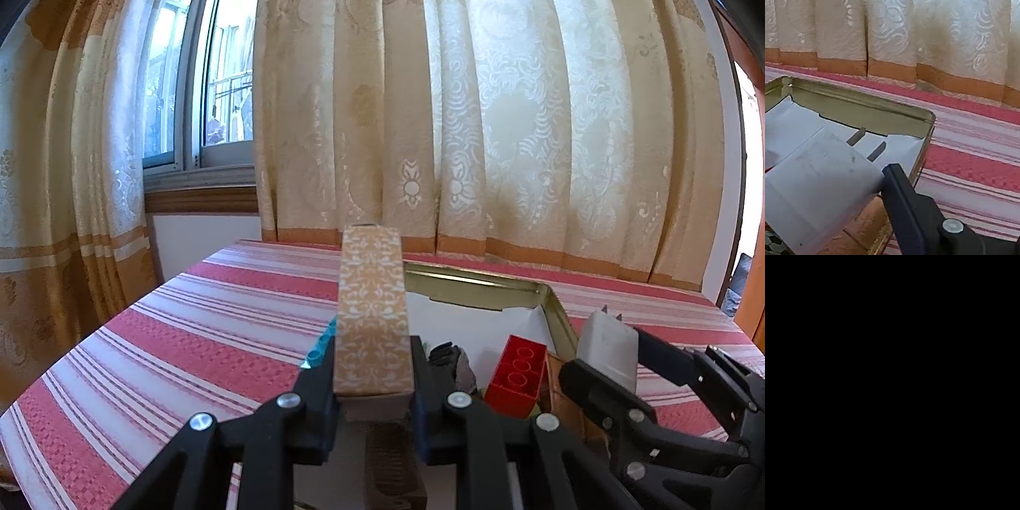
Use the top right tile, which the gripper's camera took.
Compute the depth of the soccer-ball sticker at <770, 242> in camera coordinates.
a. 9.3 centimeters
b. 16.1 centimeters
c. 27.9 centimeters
b
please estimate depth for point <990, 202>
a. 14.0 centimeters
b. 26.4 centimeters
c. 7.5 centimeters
b
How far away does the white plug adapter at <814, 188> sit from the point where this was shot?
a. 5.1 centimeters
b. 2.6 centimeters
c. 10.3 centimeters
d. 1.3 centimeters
c
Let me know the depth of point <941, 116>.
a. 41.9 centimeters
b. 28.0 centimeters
a
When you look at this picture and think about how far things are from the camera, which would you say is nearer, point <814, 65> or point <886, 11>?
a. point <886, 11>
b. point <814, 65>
a
